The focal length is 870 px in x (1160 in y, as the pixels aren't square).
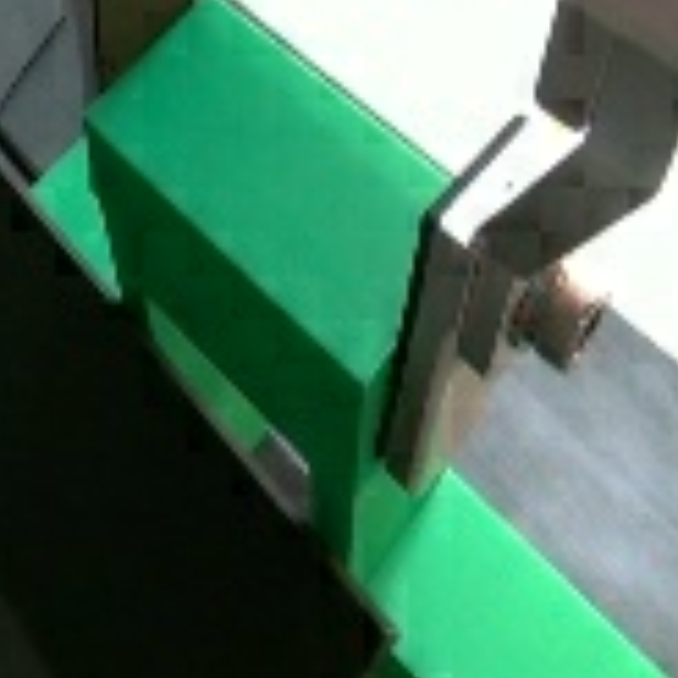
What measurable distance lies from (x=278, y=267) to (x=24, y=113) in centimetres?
44.1

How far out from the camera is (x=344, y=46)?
2.717 ft

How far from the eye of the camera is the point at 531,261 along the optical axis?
0.356ft

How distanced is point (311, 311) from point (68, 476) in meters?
0.06

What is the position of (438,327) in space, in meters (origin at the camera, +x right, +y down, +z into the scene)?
(0.013, -0.001, 0.116)

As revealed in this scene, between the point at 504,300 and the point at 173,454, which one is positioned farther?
the point at 173,454

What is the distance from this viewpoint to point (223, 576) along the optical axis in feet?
0.47

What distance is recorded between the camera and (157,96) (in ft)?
0.48

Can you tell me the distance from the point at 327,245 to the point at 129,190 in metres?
0.04

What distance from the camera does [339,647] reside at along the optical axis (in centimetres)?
13.5

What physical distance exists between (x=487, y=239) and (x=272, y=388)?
0.04m

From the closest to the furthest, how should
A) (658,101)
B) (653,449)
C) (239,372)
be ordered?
1. (658,101)
2. (239,372)
3. (653,449)

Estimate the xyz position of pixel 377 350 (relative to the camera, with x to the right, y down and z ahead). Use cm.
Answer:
(0.5, 0.1, 12.7)

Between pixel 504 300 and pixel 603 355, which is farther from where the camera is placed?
pixel 603 355

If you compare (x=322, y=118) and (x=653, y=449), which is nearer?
(x=322, y=118)

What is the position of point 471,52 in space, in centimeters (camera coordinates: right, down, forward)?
(10.7, -17.9, 76.8)

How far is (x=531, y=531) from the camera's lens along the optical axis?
1.309 ft

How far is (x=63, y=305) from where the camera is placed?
0.551 feet

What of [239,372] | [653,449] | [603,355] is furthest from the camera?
[603,355]

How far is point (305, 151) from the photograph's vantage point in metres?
0.14

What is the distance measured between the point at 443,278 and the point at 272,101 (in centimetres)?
5.0

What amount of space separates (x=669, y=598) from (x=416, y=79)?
492 millimetres

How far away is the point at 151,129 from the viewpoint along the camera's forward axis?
0.14m
